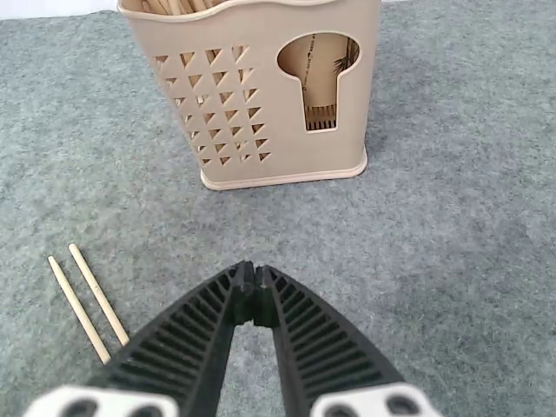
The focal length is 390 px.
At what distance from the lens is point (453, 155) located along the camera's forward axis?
1.076 feet

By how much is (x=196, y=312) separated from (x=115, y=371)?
0.03m

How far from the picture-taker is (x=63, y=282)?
301 mm

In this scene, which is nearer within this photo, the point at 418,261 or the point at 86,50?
the point at 418,261

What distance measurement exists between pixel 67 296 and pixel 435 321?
264 millimetres

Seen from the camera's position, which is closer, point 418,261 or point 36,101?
point 418,261

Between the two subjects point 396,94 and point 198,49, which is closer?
point 198,49

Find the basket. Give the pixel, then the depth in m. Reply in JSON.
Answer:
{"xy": [261, 104], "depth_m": 0.263}

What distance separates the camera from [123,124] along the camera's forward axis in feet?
1.31

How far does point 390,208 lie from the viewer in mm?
307

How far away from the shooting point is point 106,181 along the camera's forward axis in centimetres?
35.9

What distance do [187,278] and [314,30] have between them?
0.19 metres

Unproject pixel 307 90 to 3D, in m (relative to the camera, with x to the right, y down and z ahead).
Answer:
(0.014, -0.078, 0.260)

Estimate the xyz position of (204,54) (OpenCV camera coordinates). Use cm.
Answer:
(-4.8, -9.1, 23.0)

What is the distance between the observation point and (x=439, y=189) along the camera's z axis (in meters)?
0.31

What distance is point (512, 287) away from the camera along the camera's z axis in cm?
26.1

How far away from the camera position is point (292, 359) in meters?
0.09

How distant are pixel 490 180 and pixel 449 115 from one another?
0.252 feet
